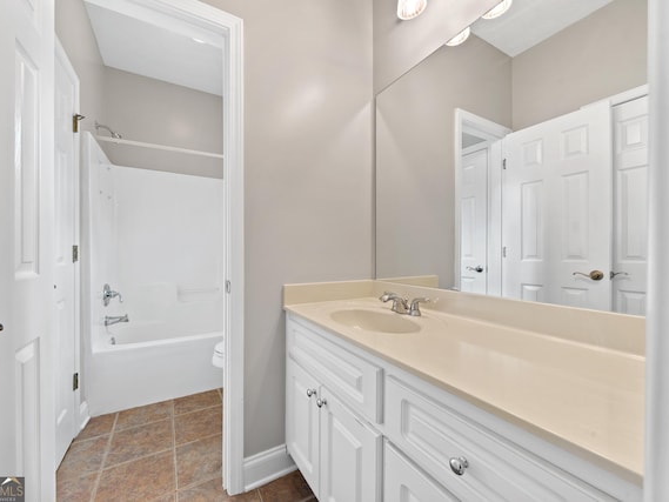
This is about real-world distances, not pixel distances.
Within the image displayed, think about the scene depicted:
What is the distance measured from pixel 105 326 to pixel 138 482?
4.39 ft

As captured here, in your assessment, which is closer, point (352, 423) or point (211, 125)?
point (352, 423)

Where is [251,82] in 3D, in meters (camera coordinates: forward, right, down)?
(1.33, -0.39, -0.77)

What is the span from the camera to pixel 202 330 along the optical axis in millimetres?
2839

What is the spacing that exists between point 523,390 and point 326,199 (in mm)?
1169

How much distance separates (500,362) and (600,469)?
35cm

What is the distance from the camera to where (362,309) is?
4.56ft

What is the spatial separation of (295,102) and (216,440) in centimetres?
184

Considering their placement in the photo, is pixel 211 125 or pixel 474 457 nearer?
pixel 474 457

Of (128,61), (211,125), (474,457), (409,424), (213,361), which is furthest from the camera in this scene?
(211,125)

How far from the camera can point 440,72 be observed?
4.47 feet

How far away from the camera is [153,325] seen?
2612 millimetres

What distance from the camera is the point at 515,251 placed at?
1087mm

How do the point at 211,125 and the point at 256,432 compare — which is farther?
the point at 211,125

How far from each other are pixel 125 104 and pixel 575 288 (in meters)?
3.41

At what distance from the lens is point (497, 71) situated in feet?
3.72

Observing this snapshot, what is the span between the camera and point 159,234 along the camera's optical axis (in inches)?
108

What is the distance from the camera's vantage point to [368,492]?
2.76ft

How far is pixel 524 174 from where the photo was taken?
3.47 feet

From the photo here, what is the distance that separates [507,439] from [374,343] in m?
0.39

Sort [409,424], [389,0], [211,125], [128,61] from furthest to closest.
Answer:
[211,125], [128,61], [389,0], [409,424]

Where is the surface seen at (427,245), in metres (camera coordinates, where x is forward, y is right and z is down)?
(1.46, 0.45, -0.03)

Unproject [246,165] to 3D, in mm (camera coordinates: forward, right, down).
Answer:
(1320, -405, -390)
